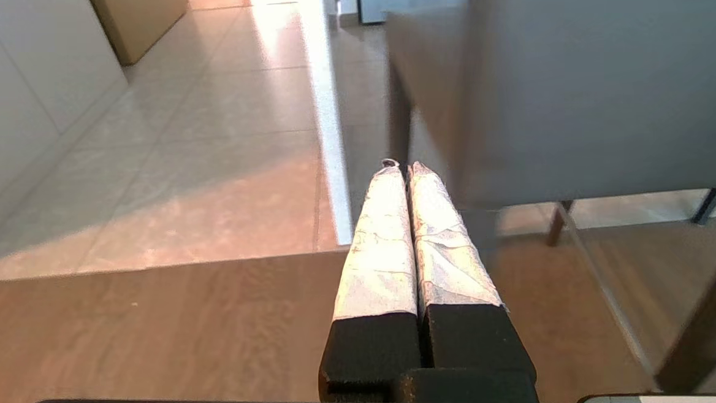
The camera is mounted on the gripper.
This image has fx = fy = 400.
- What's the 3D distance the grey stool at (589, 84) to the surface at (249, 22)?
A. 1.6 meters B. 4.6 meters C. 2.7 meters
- C
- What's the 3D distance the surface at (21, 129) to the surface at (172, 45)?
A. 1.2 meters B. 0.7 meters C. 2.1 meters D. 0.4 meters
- A
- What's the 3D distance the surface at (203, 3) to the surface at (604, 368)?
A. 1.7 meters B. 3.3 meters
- B
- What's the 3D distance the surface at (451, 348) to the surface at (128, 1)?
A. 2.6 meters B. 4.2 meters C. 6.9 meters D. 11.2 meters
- A
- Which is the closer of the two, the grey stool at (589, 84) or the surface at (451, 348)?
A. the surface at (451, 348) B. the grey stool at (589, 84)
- A
